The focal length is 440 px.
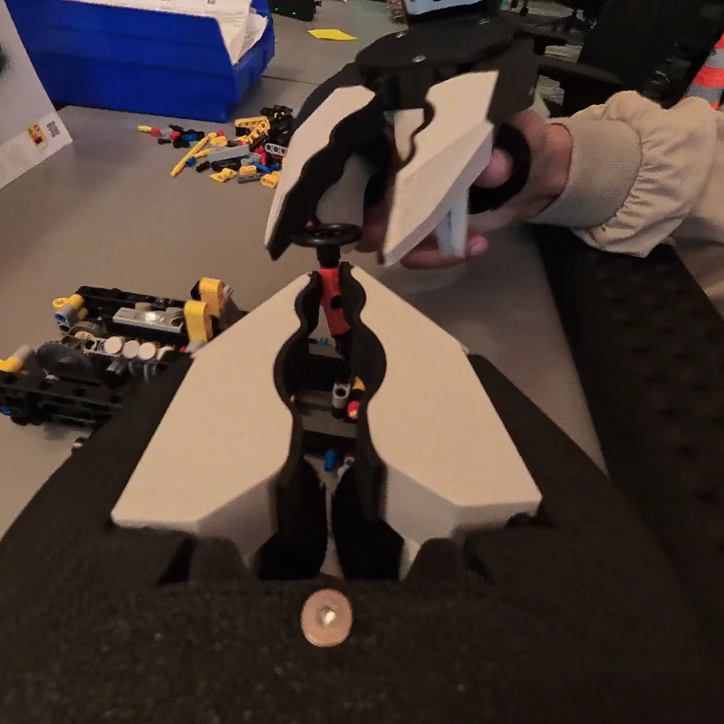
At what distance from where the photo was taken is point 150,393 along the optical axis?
0.084 metres

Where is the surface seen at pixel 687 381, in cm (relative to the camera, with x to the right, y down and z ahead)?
(17.2, 0.7, 24.6)

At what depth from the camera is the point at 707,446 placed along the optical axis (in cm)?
22.0

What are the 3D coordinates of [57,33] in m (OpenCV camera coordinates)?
(-0.303, -0.328, 0.379)

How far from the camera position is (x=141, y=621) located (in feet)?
0.169

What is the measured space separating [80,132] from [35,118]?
57 mm

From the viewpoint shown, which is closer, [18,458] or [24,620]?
[24,620]

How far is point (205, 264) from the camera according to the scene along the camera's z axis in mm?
292

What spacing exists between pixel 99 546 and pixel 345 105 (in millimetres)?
182

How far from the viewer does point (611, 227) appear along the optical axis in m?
0.313

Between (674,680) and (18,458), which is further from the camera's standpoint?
(18,458)

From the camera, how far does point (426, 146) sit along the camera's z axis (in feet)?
0.458

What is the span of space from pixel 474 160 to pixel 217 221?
24.4 cm

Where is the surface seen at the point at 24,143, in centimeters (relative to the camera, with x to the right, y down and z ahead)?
(-29.1, -19.0, 33.7)

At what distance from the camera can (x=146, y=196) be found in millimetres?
338

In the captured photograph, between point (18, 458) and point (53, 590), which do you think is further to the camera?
point (18, 458)

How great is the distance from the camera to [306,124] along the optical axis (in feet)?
0.569

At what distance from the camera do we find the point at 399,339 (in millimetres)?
102

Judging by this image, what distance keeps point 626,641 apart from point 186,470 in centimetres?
6.3

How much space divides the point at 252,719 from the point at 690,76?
9.089 feet

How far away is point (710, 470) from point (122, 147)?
0.498m
